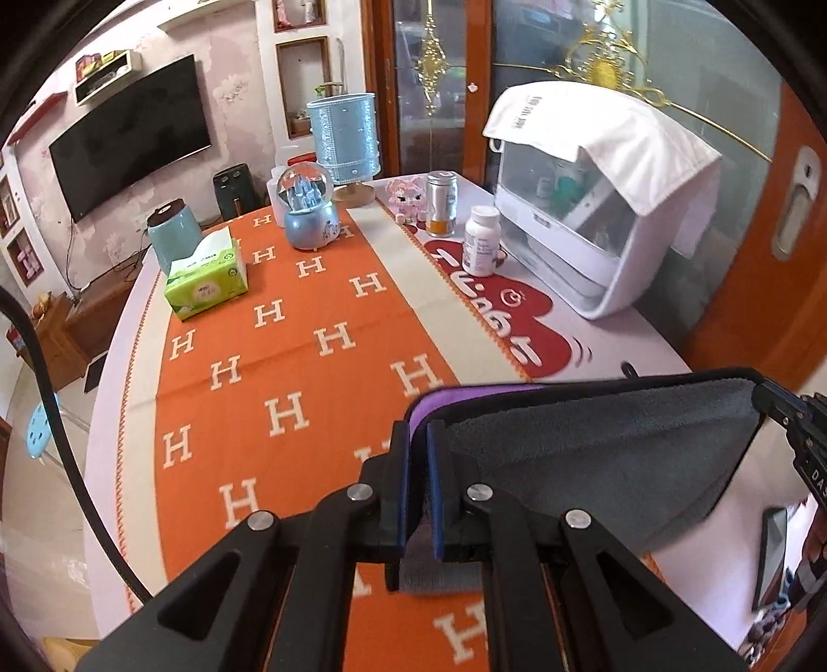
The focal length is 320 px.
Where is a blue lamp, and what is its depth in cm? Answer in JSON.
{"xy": [343, 136], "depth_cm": 50.2}
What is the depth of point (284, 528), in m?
0.066
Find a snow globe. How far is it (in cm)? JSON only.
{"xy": [309, 209], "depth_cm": 47.6}
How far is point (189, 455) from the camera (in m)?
0.279
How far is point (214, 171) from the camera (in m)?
1.425
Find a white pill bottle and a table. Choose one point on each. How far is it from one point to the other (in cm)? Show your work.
White pill bottle: at (482, 241), depth ≈ 41.4 cm
Table: at (615, 331), depth ≈ 38.7 cm
Difference across the image ≈ 22.9 cm
Depth difference = 41.4 - 38.7 = 2.7 cm
Total distance = sqrt(difference across the image^2 + depth difference^2) = sqrt(22.9^2 + 2.7^2) = 23.1 cm
